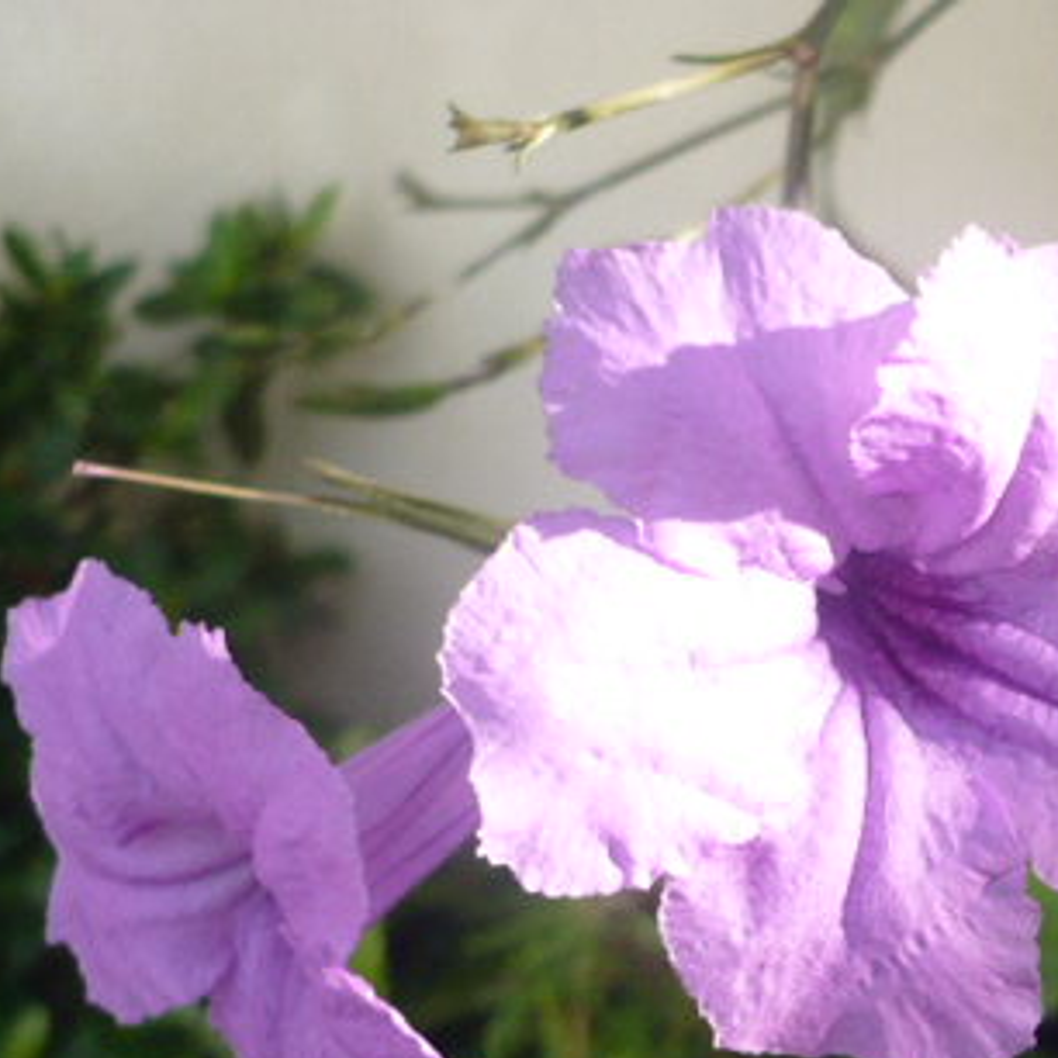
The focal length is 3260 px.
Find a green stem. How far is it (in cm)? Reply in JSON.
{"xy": [326, 503], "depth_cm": 19.9}
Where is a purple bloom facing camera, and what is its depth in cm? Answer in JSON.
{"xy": [873, 637], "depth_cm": 20.3}
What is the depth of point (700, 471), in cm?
18.7
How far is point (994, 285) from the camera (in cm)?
18.6
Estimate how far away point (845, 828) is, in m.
0.196
